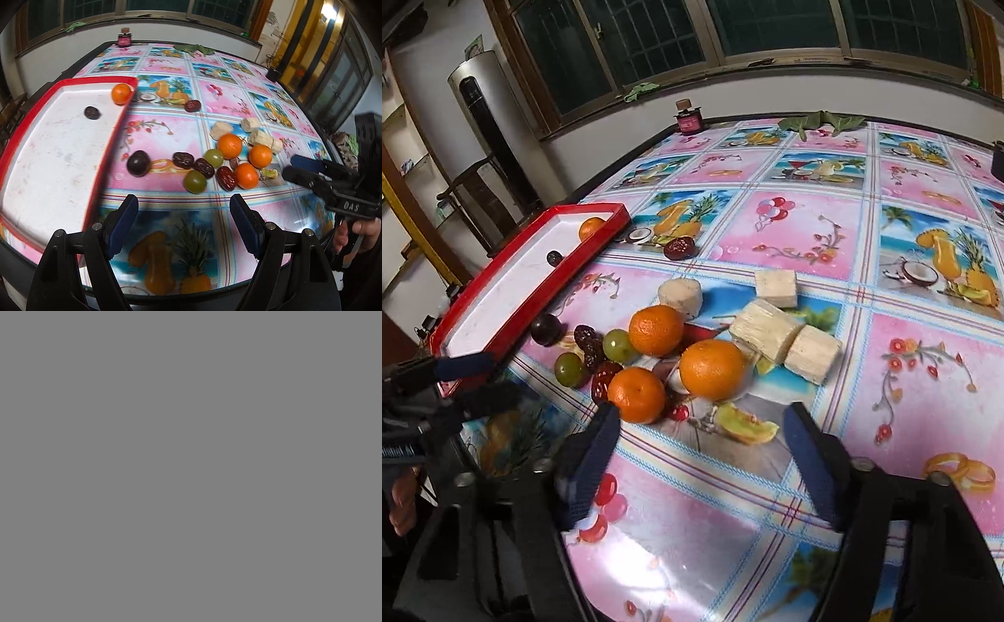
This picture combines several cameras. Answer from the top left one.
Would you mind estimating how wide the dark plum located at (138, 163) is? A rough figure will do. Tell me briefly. About 29 mm across.
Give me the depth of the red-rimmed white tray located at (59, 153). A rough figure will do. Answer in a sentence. The depth is 151 mm.
